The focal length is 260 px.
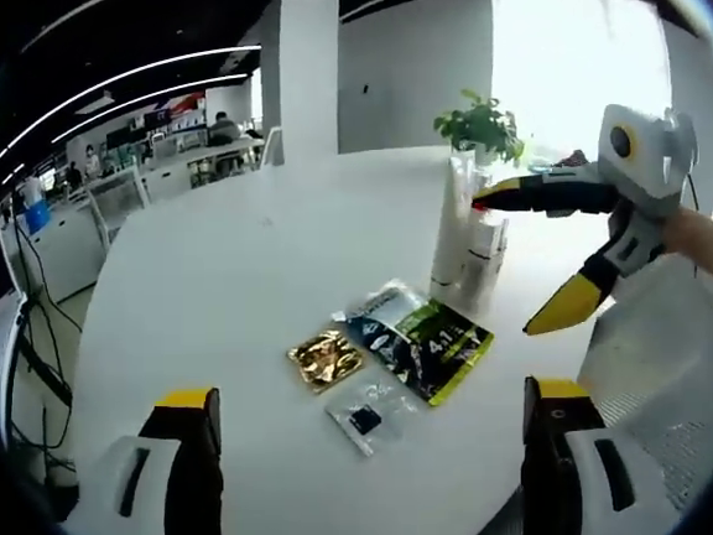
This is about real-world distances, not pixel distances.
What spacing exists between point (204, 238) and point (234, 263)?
15.3 centimetres

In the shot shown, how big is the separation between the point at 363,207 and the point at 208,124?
17.360 ft

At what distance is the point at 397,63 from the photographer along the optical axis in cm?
237.7

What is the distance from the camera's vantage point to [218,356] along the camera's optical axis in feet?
0.852

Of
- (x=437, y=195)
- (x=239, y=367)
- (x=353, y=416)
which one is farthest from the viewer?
(x=437, y=195)

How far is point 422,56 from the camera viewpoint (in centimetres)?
212.3

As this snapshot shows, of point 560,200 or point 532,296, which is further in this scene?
point 532,296

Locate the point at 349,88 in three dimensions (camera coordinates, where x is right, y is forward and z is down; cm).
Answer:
(-12.5, 301.6, -246.1)

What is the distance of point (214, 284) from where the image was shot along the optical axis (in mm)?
369

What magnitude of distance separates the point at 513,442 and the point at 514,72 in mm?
2744

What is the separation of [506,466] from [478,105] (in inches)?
45.50

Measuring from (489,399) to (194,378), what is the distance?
30.8cm

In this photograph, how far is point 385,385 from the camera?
0.234 metres

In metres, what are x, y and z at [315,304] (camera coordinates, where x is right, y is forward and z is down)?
(-0.054, 0.333, 0.047)

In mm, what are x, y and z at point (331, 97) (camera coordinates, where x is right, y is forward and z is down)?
(-315, 2544, -1942)

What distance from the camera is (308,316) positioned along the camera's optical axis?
315mm

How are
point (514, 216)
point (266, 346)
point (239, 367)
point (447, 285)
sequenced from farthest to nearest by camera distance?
point (514, 216)
point (447, 285)
point (266, 346)
point (239, 367)

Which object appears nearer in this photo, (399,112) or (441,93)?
(441,93)

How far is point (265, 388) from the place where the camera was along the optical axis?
0.231 m

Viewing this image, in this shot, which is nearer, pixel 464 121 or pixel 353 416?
pixel 353 416

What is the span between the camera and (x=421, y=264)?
404 millimetres

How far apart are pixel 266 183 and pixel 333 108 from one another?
2.410m

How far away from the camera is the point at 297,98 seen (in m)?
2.336
